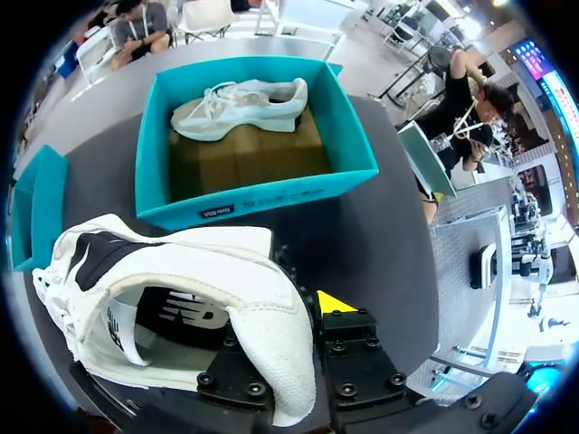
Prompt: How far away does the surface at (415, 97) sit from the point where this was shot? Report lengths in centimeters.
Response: 196.1cm

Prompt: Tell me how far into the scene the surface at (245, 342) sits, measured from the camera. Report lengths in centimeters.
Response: 6.0cm

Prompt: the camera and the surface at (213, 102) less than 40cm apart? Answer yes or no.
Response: yes

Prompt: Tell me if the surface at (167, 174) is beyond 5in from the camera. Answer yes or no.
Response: yes

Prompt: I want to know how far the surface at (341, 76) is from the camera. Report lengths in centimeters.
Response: 157.0cm

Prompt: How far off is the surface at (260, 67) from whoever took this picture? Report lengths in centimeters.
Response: 29.7cm

